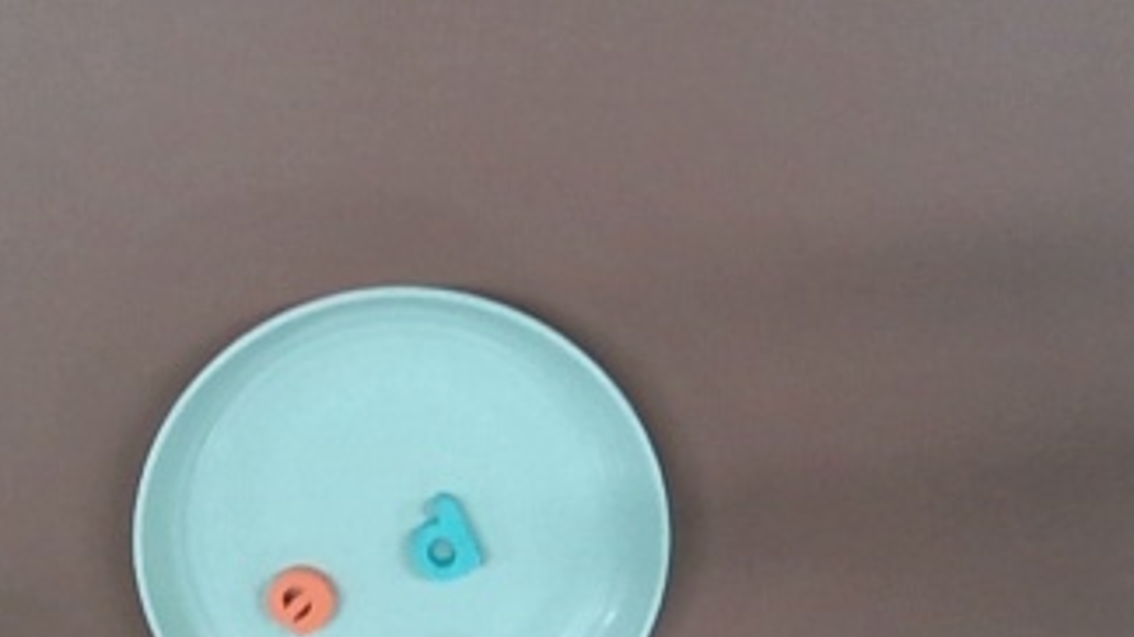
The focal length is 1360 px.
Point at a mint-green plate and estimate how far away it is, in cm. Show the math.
Location: (362, 407)
Edges: (134, 539), (666, 539)
Apparent size = 666 − 134 = 532 px
Real size ≈ 19.7 cm
Depth = focal length × real size ÷ apparent size = 1360 × 19.7 ÷ 532 = 50.4 cm
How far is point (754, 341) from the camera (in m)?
0.513
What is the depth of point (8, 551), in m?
0.525
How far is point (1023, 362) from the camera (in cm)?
52.0
